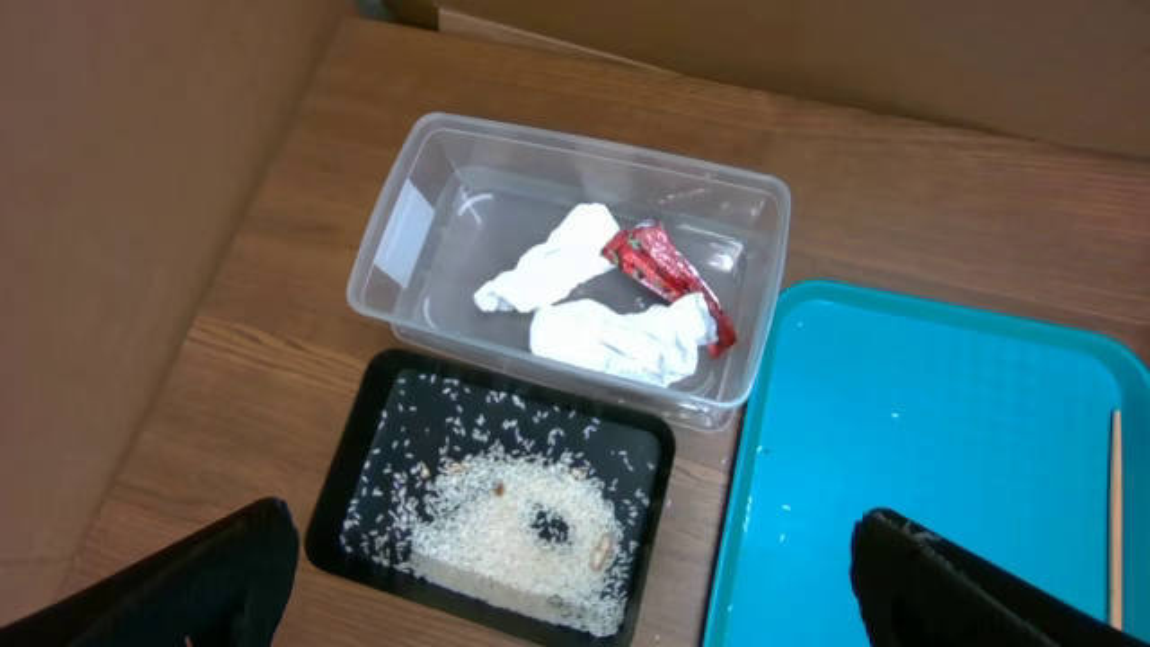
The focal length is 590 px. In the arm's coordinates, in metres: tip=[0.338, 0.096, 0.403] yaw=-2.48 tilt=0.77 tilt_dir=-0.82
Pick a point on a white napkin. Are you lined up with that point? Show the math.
White napkin: at (565, 261)
Going straight down, the gripper lands at: (614, 516)
Gap right in the picture ≈ -0.041 m
Gap up in the picture ≈ 0.214 m
Picture right, in the arm's axes = (cos(yaw), sin(yaw)) = (cos(-2.48), sin(-2.48)) = (-0.789, -0.614)
Picture up, in the arm's axes = (-sin(yaw), cos(yaw)) = (0.614, -0.789)
Move = gap right · picture right + gap up · picture up = -0.041 · (-0.789, -0.614) + 0.214 · (0.614, -0.789) = (0.164, -0.144) m
Target = tip + move = (0.338, 0.096) + (0.164, -0.144) = (0.502, -0.048) m
Length of the move = √(0.164² + (-0.144)²) = 0.218 m
Lined up (within 0.02 m)? 0.218 ≥ 0.02, so no
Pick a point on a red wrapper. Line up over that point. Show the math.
Red wrapper: at (640, 250)
Going straight down, the gripper lands at: (614, 516)
Gap right in the picture ≈ 0.025 m
Gap up in the picture ≈ 0.221 m
Picture right, in the arm's axes = (cos(yaw), sin(yaw)) = (cos(-2.48), sin(-2.48)) = (-0.789, -0.614)
Picture up, in the arm's axes = (-sin(yaw), cos(yaw)) = (0.614, -0.789)
Move = gap right · picture right + gap up · picture up = 0.025 · (-0.789, -0.614) + 0.221 · (0.614, -0.789) = (0.116, -0.190) m
Target = tip + move = (0.338, 0.096) + (0.116, -0.190) = (0.454, -0.094) m
Length of the move = √(0.116² + (-0.190)²) = 0.223 m
Lined up before moving (within 0.02 m)? 0.223 ≥ 0.02, so no
